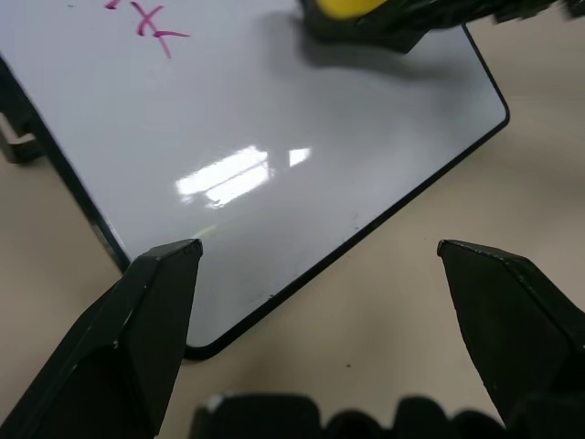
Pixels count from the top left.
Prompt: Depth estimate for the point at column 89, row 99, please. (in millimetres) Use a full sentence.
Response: In this image, the depth of the point at column 89, row 99 is roughly 135 mm.

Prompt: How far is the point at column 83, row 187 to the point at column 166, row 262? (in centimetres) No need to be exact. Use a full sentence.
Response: The segment joining the point at column 83, row 187 and the point at column 166, row 262 has a length of 7 cm.

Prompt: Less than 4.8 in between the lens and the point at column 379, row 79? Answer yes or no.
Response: No

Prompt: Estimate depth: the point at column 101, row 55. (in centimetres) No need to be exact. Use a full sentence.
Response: From the viewpoint of this photo, the point at column 101, row 55 is 14 cm away.

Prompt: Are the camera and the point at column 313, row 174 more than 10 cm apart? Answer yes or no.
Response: Yes

